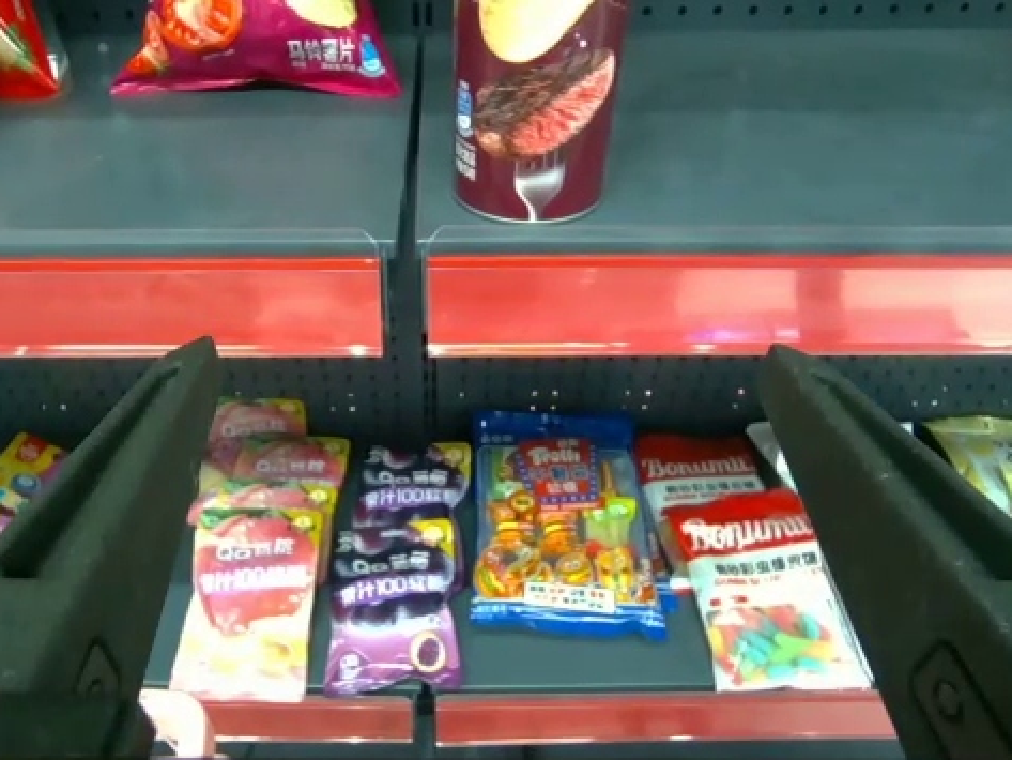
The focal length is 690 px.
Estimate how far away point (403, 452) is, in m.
0.714
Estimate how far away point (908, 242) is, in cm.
25.9
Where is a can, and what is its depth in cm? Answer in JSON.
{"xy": [535, 46], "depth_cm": 23.8}
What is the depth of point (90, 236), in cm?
27.4
